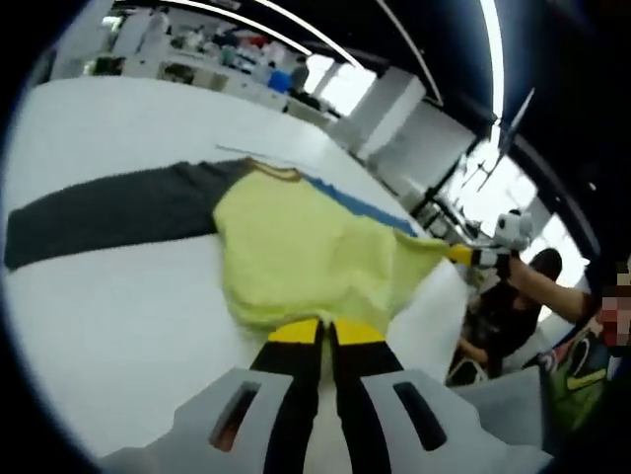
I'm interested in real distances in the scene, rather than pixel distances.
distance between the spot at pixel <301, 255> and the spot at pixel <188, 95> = 709mm
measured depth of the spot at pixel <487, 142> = 3229mm
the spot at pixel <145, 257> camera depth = 140mm
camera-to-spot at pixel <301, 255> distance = 265mm
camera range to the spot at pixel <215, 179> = 277mm
